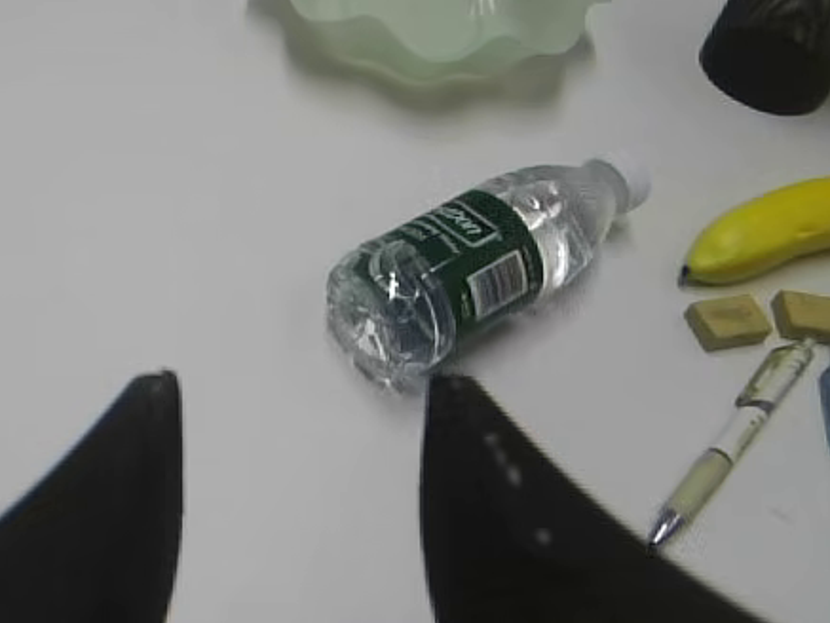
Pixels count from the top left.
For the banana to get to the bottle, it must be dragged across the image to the left.
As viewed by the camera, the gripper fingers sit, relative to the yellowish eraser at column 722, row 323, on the left.
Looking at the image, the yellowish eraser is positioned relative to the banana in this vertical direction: down.
